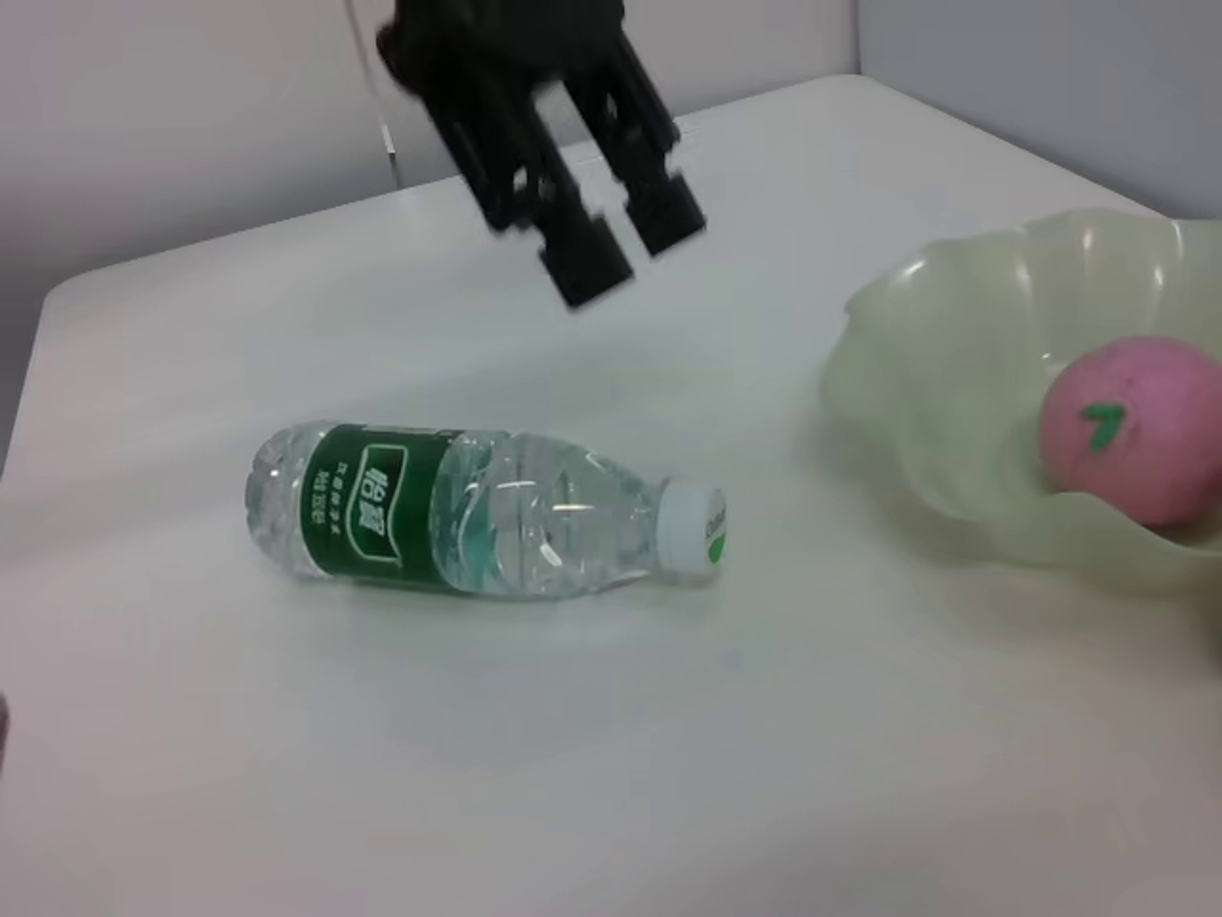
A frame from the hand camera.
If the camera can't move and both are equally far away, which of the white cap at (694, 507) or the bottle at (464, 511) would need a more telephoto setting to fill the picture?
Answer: The white cap
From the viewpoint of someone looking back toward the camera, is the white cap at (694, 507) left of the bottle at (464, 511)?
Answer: Yes
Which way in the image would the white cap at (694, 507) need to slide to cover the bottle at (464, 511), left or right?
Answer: Left
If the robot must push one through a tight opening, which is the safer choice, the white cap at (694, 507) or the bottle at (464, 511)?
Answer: The white cap
